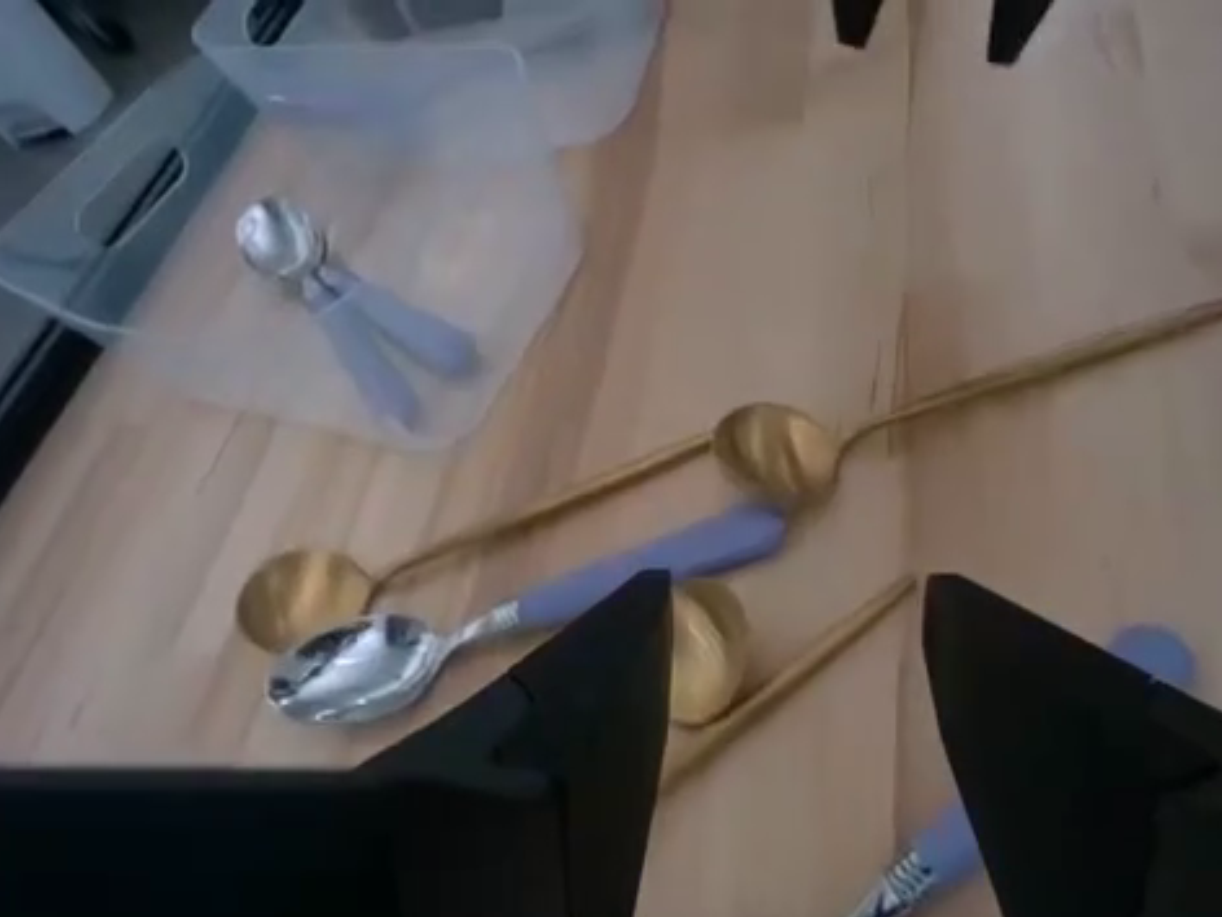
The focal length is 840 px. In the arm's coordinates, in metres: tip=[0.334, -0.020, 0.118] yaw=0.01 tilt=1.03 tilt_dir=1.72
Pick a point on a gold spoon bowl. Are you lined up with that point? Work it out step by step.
Gold spoon bowl: pixel (710, 648)
Where the gripper would land if lowered straight down: (895, 855)
Gap right in the image ~ -0.043 m
Gap up in the image ~ 0.051 m
Image right, in the arm's axes = (cos(yaw), sin(yaw)) = (cos(0.01), sin(0.01)) = (1.000, 0.010)
Image up, in the arm's axes = (-sin(yaw), cos(yaw)) = (-0.010, 1.000)
Move = gap right * image right + gap up * image up = -0.043 * (1.000, 0.010) + 0.051 * (-0.010, 1.000) = (-0.044, 0.051) m
Goal = tip + move = (0.334, -0.020) + (-0.044, 0.051) = (0.290, 0.031) m
Length of the move = sqrt((-0.044)**2 + 0.051**2) = 0.067 m
Lined up (within 0.02 m)? 0.067 >= 0.02, so no
